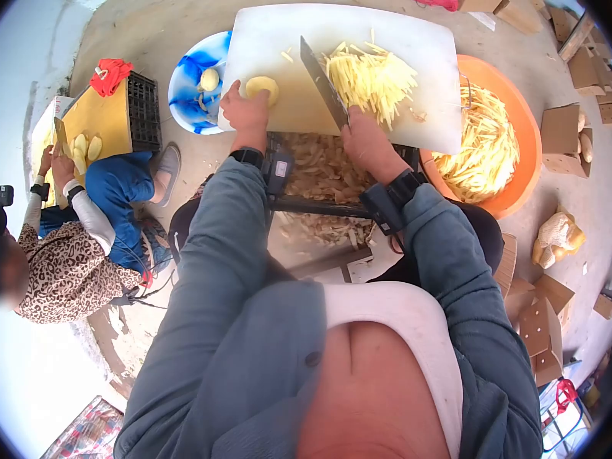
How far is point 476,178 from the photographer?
1.783 ft

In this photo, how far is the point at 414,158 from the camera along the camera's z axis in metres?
0.46

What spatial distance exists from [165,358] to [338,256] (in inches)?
26.78

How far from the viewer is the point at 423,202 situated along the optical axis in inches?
10.97

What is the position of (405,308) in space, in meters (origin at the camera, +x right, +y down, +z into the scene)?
(0.102, 0.081, 0.215)

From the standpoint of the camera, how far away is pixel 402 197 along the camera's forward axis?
11.79 inches

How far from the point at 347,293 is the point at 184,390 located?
186 mm

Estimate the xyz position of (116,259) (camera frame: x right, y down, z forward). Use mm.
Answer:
(-579, 97, 541)

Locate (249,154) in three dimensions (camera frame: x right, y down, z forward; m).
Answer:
(-0.083, -0.110, 0.327)

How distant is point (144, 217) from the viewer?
0.84 meters

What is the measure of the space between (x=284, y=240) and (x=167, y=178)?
0.49m

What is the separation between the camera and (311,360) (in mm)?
169

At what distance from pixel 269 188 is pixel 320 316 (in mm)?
206

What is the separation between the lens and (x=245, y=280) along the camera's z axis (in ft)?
0.92

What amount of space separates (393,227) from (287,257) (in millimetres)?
565

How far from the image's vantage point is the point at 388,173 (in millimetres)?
302

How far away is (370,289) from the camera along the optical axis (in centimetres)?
25.1
